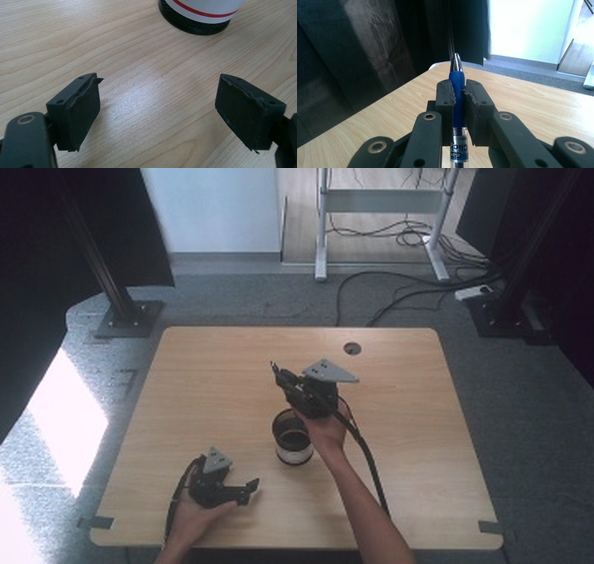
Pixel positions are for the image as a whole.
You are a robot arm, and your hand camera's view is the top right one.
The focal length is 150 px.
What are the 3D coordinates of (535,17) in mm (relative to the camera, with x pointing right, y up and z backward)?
(851, 624, -1415)

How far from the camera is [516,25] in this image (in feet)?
5.091

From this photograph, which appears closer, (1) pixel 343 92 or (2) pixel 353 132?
(2) pixel 353 132

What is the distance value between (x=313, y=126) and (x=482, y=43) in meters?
1.446

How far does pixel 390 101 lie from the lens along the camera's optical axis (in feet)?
1.480

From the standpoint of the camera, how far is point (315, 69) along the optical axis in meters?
0.890

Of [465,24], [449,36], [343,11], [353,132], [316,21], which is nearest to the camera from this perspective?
[353,132]

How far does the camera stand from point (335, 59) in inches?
37.01

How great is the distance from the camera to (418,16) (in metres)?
1.277

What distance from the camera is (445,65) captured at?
0.596 m

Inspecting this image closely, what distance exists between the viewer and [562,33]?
134.8 cm

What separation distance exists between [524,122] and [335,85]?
1.103 metres

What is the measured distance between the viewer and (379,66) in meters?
1.148

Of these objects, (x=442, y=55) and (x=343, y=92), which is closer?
(x=343, y=92)

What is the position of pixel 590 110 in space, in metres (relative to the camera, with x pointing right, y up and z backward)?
(0.294, -0.053, -0.306)

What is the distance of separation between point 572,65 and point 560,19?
1.717 ft

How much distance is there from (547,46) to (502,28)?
1.571ft
